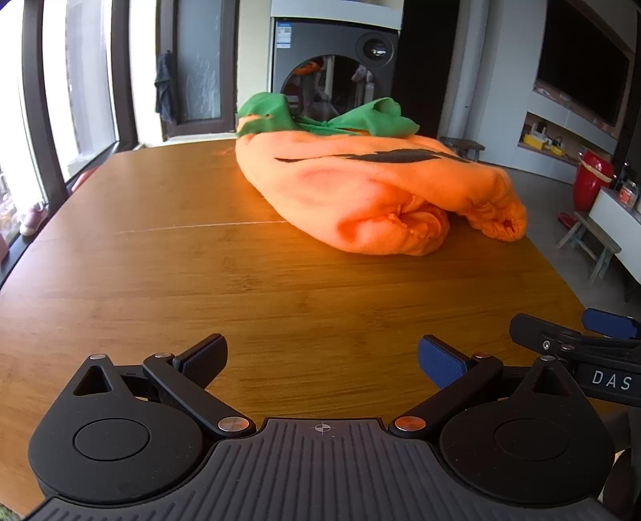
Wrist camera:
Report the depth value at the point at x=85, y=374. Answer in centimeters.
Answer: 6.8 centimeters
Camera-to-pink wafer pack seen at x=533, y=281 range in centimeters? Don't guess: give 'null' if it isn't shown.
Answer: null
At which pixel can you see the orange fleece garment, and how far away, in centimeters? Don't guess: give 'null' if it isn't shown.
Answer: x=369, y=192, 22.3 centimeters
